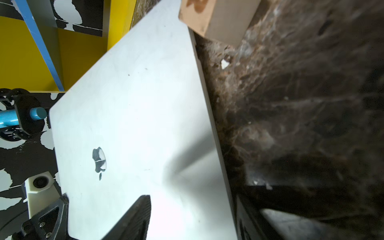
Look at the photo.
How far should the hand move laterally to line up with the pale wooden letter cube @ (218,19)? right by 1.3 centimetres
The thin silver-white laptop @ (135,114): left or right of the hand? left
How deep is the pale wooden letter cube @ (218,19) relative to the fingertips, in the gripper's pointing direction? 1.8 centimetres
